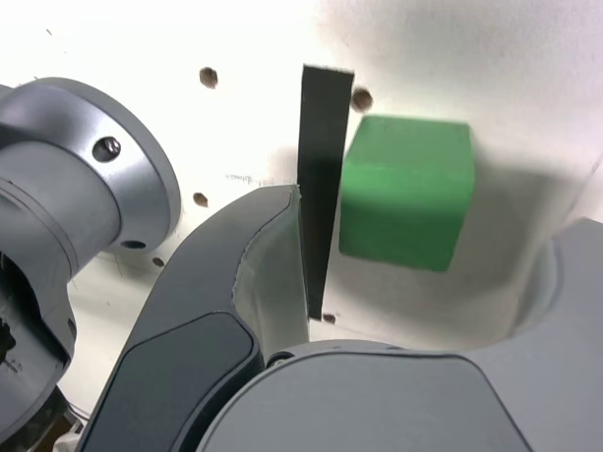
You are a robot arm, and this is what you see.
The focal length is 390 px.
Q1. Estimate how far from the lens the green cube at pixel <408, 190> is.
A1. 11.7 cm

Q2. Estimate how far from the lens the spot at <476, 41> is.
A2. 12.6 cm

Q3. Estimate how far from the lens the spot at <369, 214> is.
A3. 12.6 cm

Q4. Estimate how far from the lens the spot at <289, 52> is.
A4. 14.4 cm

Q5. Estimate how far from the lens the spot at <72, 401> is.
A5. 48.8 cm

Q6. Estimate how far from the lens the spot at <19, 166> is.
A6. 15.9 cm

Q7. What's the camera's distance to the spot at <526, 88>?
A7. 13.0 cm

